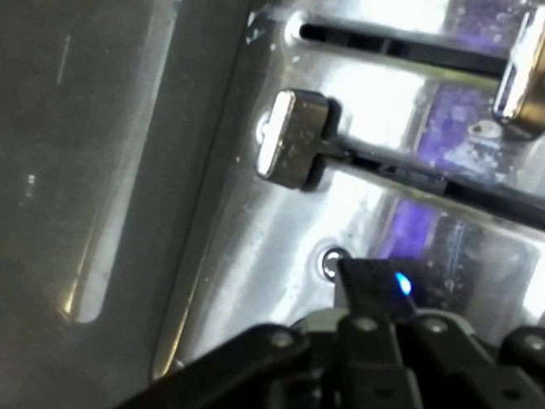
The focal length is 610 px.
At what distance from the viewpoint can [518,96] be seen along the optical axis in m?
0.143

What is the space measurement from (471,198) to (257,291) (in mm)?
77

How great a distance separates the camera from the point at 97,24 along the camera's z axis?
21.5 centimetres

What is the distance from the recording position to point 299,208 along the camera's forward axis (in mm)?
193

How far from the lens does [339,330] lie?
12.5 centimetres

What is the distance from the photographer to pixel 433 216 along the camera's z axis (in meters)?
0.167

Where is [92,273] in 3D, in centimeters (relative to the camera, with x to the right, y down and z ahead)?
(-7.3, 2.8, 24.3)

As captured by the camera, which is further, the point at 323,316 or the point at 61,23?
the point at 61,23

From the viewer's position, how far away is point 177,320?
0.230m

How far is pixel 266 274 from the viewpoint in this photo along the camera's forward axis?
0.658ft

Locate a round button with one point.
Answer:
(331,263)

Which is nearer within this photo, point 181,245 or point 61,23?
point 61,23

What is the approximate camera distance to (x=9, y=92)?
202 mm

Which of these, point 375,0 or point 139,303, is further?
point 139,303

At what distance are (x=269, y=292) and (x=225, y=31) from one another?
96 millimetres

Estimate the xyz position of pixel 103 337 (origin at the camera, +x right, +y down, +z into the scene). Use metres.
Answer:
(-0.073, 0.057, 0.256)

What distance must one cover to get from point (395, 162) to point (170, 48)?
0.105 m

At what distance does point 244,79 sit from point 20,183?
8.7cm
